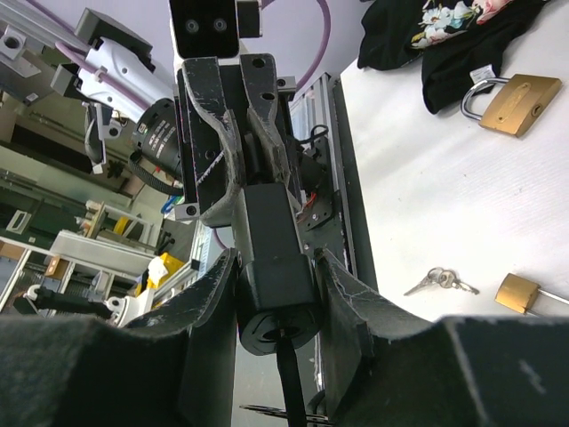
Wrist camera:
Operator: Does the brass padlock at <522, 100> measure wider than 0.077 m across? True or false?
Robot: True.
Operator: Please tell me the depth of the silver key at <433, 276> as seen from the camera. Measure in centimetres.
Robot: 38.6 cm.
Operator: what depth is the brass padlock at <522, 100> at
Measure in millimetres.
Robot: 368 mm.
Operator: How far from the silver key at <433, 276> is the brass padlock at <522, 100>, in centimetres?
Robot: 21.2 cm.
